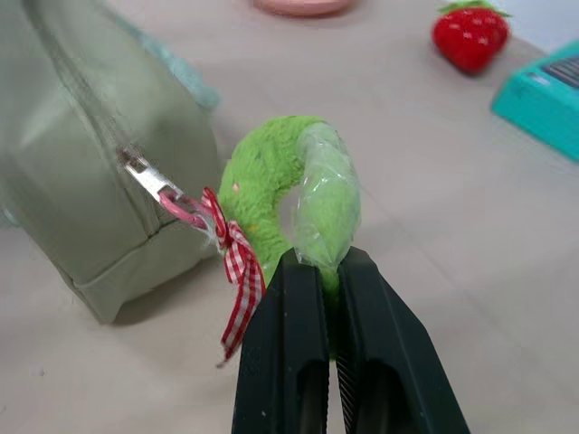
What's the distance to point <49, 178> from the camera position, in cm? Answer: About 14.7 cm.
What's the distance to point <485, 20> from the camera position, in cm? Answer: About 40.6 cm.
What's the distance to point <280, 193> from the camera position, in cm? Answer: About 12.0 cm.
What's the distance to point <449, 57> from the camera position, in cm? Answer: About 43.4 cm.
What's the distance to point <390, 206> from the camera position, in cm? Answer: About 29.6 cm.
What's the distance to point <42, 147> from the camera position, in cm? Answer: About 14.4 cm.
